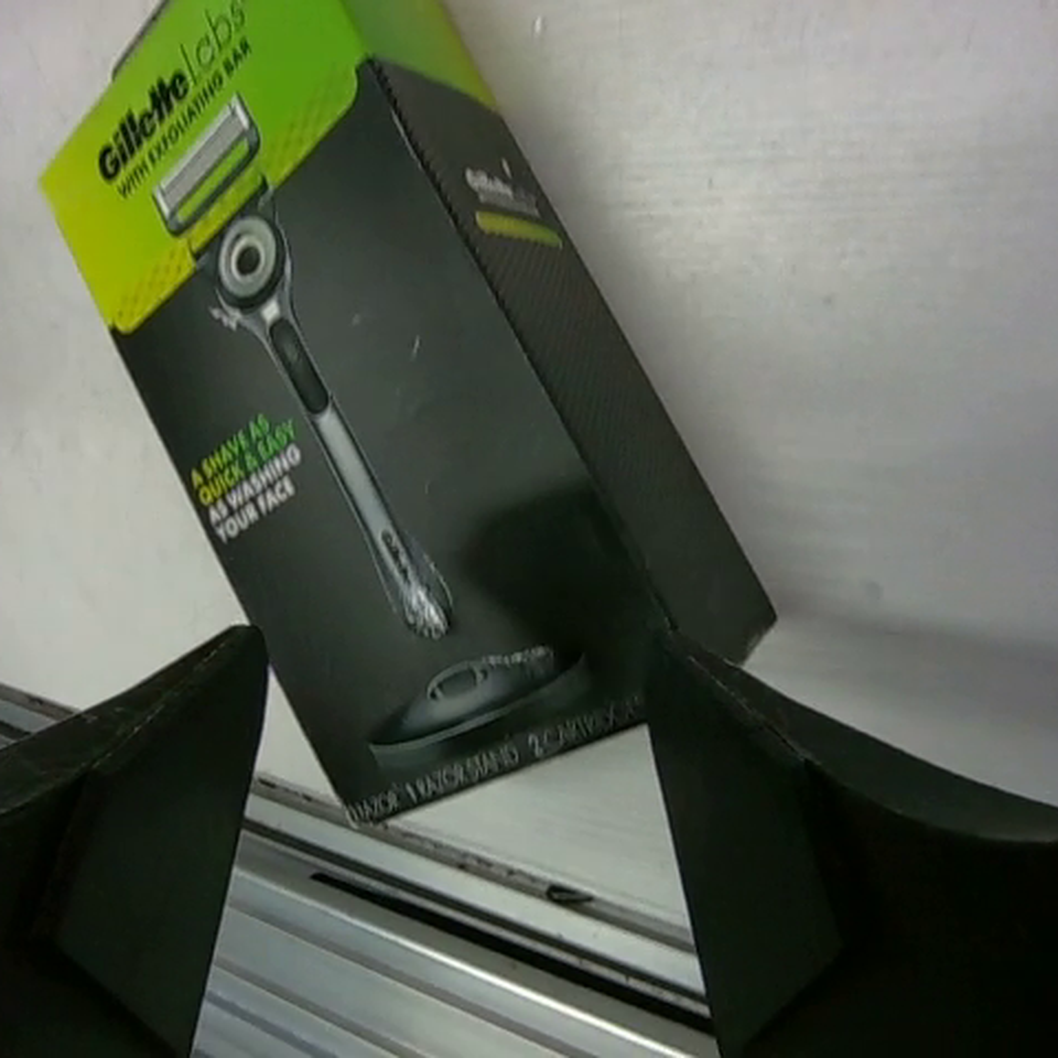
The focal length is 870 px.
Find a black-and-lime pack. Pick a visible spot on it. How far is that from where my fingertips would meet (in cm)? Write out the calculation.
Where the fingertips would meet: pixel (439, 635), depth ≈ 14.9 cm
Black-and-lime pack: pixel (448, 494), depth ≈ 16.9 cm
Forward = object depth − fingertip depth = 16.9 − 14.9 = 2.0 cm
Right of the fingertips ≈ 0.1 cm
Down from the fingertips ≈ -2.5 cm
Total distance = √(forward² + right² + down²) = √(2.0² + 0.1² + (-2.5)²) = 3.2 cm
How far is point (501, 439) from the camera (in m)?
0.162
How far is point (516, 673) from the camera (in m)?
0.166
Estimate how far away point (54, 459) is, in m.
0.321
